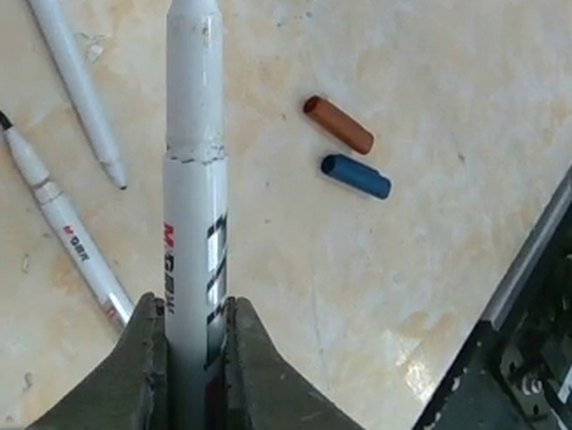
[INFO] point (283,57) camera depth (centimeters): 32.9
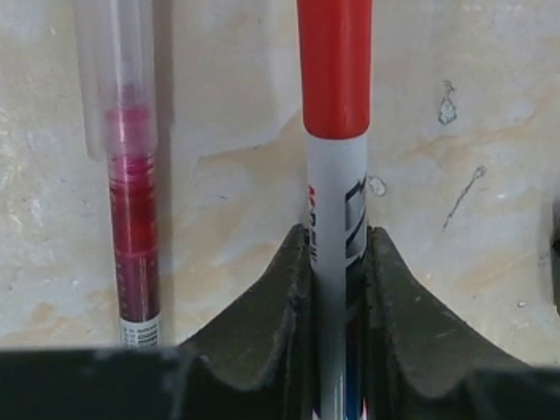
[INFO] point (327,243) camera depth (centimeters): 10.8
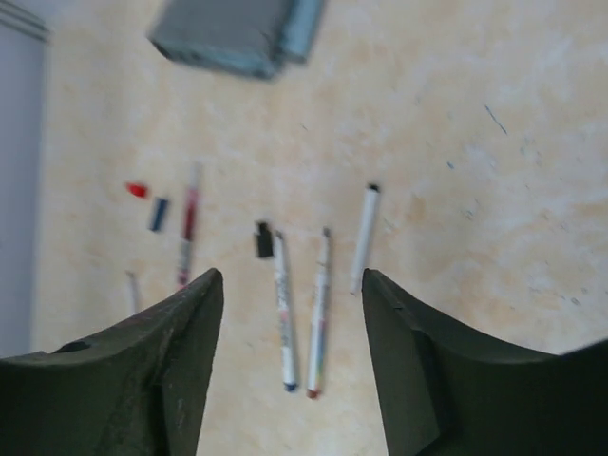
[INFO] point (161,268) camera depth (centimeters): 43.2
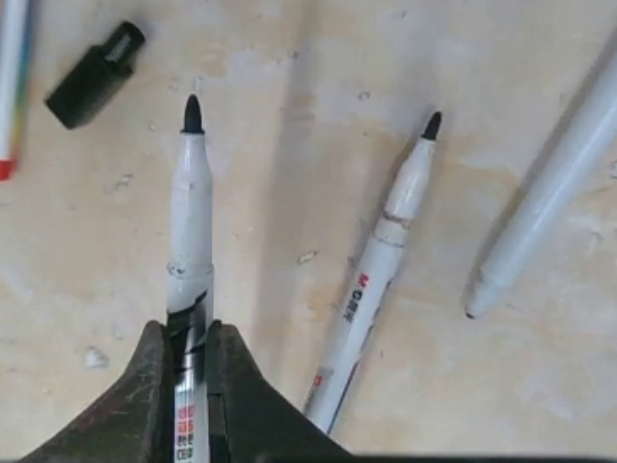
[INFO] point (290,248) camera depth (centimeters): 19.8
